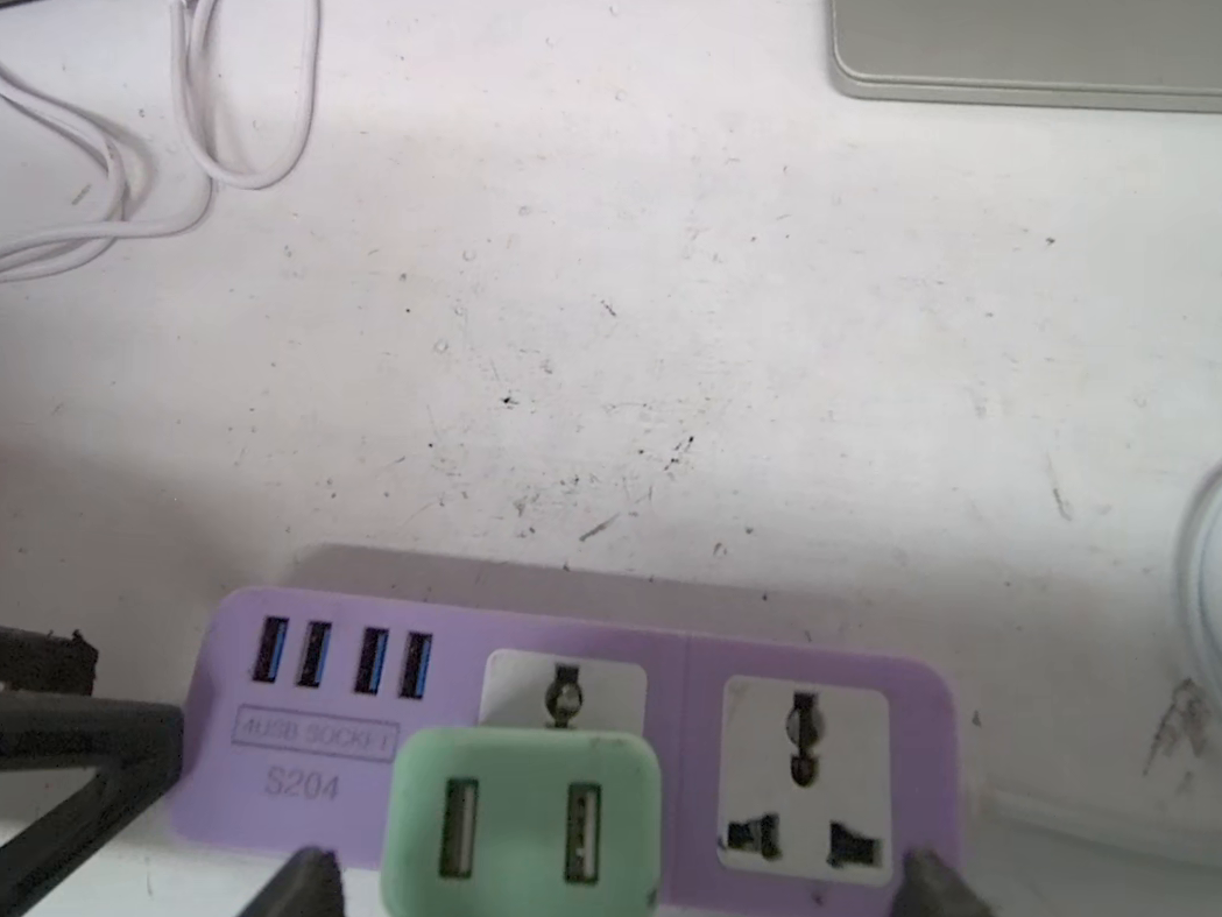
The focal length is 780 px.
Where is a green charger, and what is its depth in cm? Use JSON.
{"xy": [522, 813], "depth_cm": 11.7}
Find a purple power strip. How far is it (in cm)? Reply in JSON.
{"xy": [289, 750], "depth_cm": 15.7}
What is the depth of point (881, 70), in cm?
24.3
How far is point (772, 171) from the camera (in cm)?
24.2
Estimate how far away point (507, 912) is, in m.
0.114
